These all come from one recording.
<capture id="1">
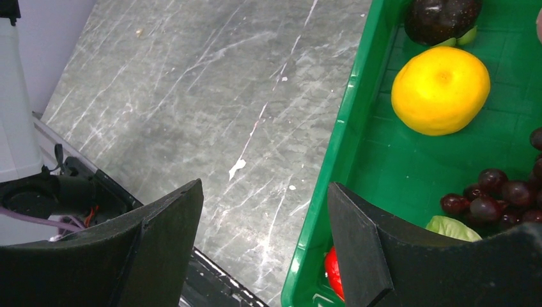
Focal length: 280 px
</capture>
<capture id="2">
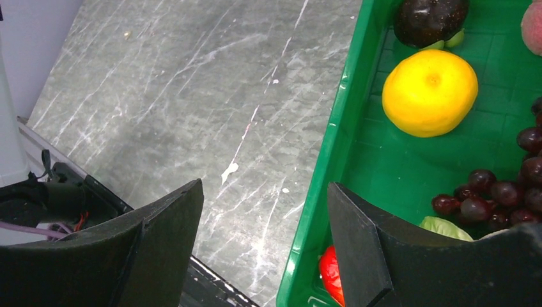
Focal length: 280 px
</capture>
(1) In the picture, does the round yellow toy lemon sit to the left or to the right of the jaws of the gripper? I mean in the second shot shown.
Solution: right
